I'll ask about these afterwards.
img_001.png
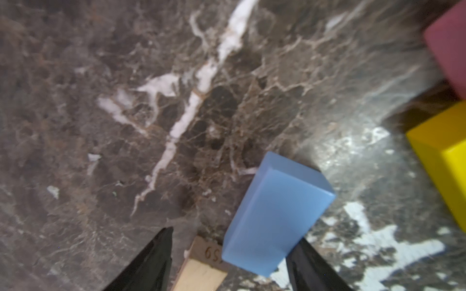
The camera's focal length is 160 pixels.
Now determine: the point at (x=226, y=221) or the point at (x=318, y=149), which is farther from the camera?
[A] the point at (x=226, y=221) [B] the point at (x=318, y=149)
[A] the point at (x=226, y=221)
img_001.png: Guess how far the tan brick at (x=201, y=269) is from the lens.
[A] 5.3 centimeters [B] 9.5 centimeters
[B] 9.5 centimeters
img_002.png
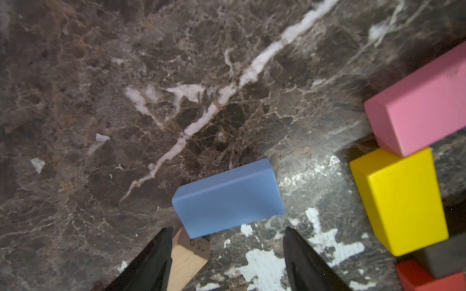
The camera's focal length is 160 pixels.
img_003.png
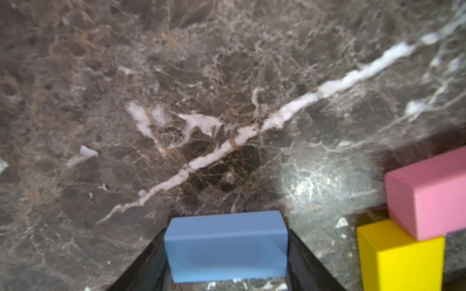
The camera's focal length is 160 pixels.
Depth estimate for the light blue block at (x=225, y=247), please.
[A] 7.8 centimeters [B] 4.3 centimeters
[A] 7.8 centimeters
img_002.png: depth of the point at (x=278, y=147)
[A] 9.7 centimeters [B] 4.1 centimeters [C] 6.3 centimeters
[A] 9.7 centimeters
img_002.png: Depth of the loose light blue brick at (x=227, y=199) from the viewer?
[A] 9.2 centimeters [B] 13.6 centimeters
[A] 9.2 centimeters
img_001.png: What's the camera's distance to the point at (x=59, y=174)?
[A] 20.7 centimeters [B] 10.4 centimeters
[B] 10.4 centimeters
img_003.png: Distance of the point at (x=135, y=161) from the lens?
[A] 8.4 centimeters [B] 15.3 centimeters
[A] 8.4 centimeters
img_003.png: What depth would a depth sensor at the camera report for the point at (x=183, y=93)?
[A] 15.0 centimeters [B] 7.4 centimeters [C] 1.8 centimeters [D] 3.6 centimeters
[B] 7.4 centimeters
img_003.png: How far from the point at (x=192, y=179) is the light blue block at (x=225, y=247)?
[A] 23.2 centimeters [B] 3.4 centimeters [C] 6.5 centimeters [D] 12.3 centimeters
[B] 3.4 centimeters
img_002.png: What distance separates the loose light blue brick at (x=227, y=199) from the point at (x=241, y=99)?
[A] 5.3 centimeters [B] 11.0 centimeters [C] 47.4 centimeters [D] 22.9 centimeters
[A] 5.3 centimeters
